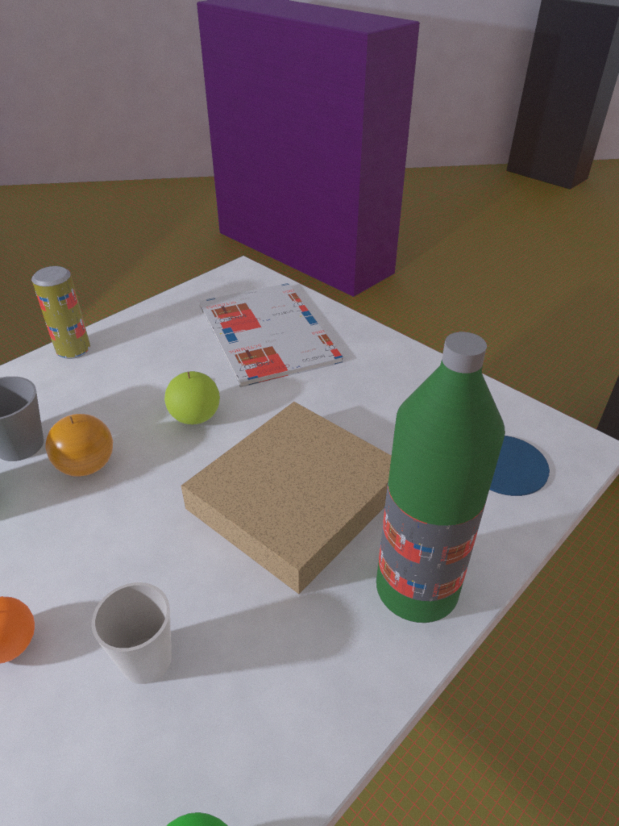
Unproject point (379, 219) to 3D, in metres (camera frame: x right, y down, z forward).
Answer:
(0.250, -0.696, 2.247)

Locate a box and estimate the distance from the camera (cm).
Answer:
(292, 493), 70.6 cm

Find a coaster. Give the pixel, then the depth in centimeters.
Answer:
(519, 469), 78.7 centimeters

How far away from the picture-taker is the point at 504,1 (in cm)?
290.5

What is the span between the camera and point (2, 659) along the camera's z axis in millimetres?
577

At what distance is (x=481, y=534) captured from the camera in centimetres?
71.5

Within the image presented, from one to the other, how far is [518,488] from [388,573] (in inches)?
9.53

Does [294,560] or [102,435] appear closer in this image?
[294,560]

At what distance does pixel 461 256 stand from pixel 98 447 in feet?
7.113

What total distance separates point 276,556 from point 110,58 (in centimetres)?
298.0

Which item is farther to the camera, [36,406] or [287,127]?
[287,127]

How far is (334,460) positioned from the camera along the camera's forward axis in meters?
0.745

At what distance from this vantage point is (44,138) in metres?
3.062

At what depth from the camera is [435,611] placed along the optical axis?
61.9cm

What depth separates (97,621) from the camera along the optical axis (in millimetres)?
550

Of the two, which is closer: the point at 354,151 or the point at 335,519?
the point at 335,519

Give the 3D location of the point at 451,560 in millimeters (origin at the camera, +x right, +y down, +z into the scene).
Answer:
(128, 133, 565)

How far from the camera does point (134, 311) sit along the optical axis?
1.070 metres

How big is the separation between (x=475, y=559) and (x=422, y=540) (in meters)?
0.172
